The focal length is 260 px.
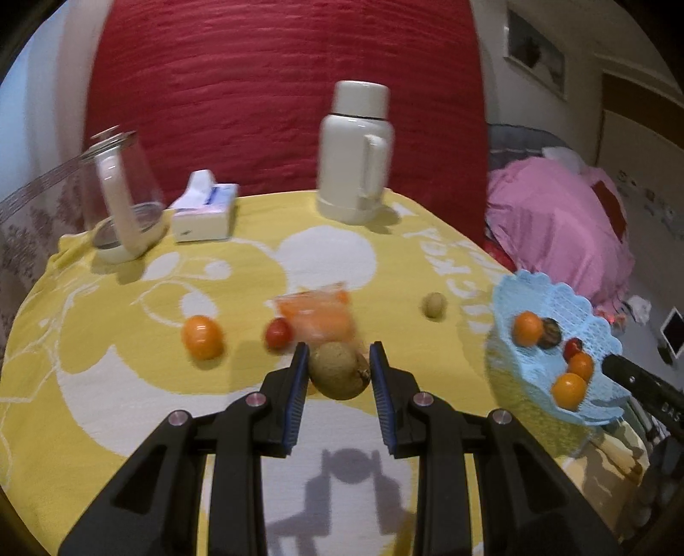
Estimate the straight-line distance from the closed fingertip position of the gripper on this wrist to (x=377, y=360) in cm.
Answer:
2.9

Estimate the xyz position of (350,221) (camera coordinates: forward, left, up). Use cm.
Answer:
(43.9, -1.8, 10.4)

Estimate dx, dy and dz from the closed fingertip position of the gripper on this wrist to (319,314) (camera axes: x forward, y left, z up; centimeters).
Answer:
(7.4, 1.5, 1.0)

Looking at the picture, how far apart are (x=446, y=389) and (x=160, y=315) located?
30.2 centimetres

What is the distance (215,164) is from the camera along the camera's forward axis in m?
0.75

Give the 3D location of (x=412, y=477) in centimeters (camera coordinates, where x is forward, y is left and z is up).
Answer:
(14.5, -5.2, -14.0)

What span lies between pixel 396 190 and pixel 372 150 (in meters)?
0.67

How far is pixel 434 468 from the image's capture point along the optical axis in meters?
0.05

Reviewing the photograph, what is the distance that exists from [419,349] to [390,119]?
93.6 cm

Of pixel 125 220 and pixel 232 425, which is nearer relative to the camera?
pixel 232 425

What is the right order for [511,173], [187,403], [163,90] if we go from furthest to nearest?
[511,173] > [163,90] > [187,403]

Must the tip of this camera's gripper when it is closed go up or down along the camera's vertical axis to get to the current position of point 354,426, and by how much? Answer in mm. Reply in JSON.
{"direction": "down", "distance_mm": 75}

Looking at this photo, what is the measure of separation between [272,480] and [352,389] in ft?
0.34

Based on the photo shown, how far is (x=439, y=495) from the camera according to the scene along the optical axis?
0.04m

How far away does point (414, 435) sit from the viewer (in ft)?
0.22

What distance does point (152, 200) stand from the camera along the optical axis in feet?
1.09

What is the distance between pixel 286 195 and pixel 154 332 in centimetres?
37.2

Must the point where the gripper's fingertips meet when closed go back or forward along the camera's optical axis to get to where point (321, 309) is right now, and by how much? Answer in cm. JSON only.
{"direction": "forward", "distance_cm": 7.7}

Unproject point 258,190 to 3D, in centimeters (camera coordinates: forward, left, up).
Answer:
(83.0, 27.7, 31.6)

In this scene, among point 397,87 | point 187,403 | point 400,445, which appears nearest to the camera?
point 400,445

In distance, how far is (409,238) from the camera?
41.3 centimetres

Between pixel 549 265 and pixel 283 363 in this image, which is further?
pixel 549 265

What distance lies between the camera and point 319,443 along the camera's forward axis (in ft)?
0.55

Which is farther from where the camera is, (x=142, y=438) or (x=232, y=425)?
(x=142, y=438)

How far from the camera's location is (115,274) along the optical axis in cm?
28.1

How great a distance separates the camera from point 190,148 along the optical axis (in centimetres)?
69.3

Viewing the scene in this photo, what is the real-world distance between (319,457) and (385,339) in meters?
0.13
